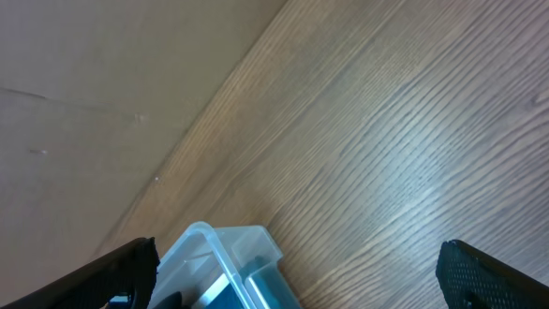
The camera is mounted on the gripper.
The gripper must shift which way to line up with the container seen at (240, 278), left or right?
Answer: left
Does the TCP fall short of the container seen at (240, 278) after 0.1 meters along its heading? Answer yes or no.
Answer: yes
